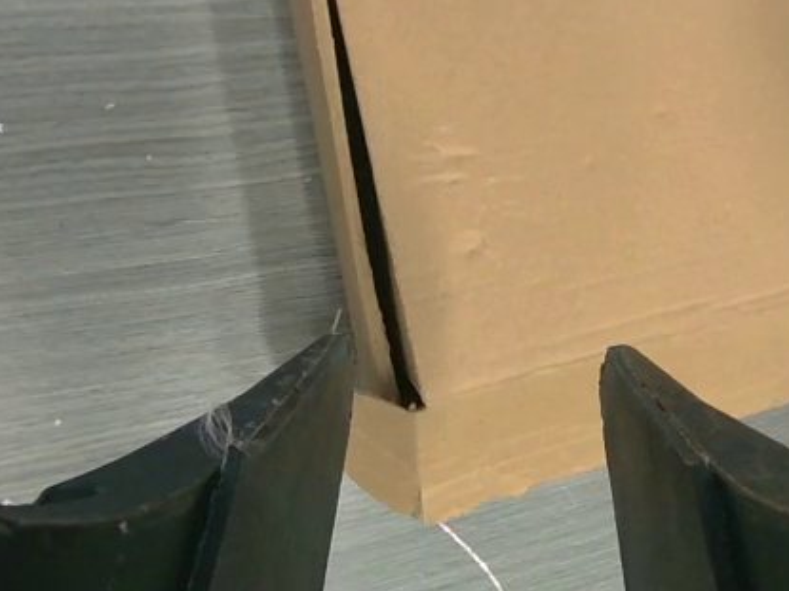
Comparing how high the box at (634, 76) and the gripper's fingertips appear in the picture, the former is higher.
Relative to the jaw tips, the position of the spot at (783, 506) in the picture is lower.
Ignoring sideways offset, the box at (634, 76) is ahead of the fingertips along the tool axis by 13.5 centimeters.
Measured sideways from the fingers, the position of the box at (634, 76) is 5.6 centimeters to the right.
